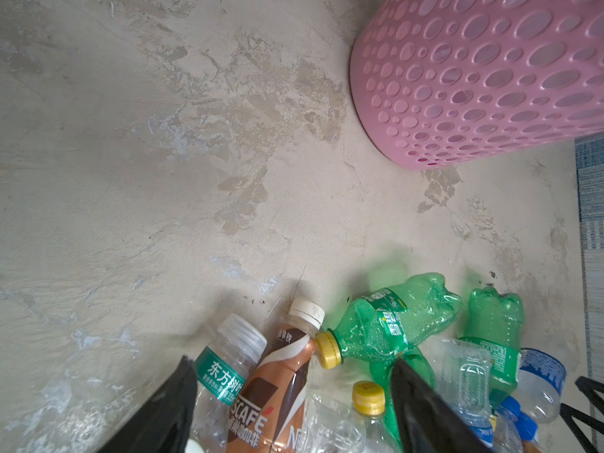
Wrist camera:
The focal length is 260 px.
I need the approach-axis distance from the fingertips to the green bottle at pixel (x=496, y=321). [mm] Roughly 180 millimeters
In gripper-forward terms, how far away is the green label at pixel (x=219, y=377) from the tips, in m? Roughly 0.059 meters
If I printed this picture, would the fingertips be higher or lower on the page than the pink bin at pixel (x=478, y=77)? Lower
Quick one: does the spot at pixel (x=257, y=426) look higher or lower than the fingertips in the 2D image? Lower
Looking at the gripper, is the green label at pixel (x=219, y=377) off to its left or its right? Left
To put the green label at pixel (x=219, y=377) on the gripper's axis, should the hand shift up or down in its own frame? Down
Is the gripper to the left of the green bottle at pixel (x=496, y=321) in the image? Yes
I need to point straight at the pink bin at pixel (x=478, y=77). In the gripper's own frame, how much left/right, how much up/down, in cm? Right by 15.6 centimeters / up by 9.3 centimeters
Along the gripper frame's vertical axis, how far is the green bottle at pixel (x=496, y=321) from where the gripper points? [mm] Down by 167 millimeters
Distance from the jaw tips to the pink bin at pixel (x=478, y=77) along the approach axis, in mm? Roughly 177 millimeters
